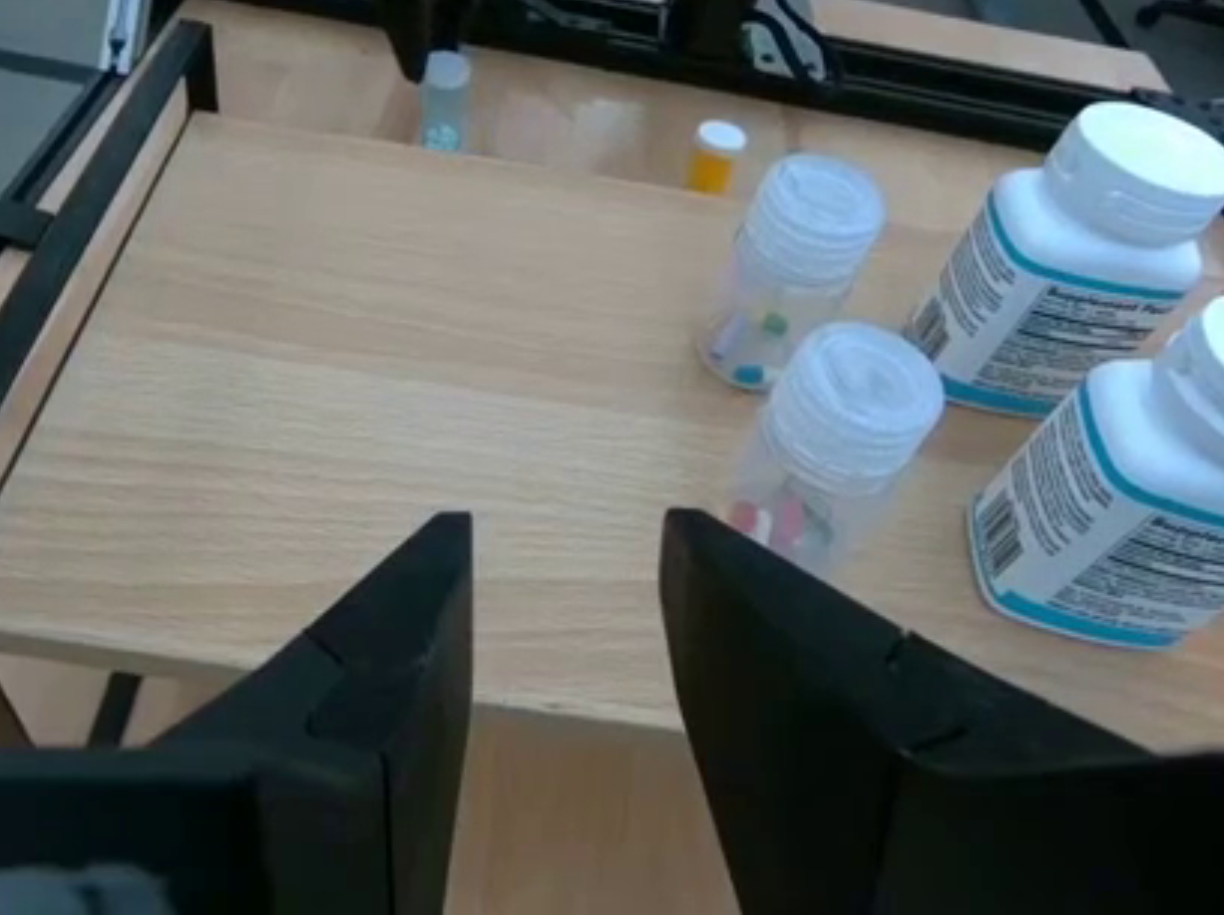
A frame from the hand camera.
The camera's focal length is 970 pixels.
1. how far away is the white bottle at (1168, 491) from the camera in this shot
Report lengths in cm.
about 19.3 centimeters
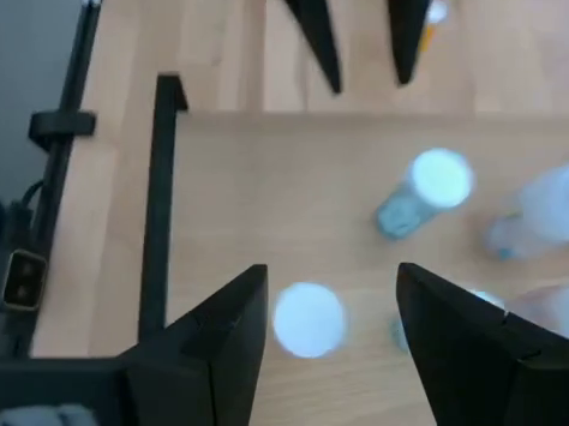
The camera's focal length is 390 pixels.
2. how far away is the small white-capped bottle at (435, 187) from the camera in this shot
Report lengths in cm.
about 16.5 centimeters
